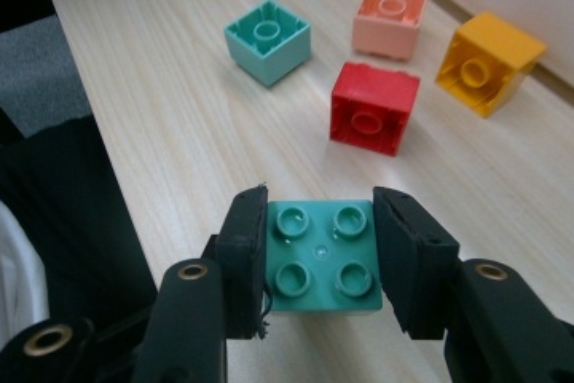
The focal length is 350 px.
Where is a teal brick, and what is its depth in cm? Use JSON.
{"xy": [268, 35], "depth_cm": 17.9}
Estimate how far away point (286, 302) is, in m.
0.09
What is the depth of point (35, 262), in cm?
18.8
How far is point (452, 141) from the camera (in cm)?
15.9
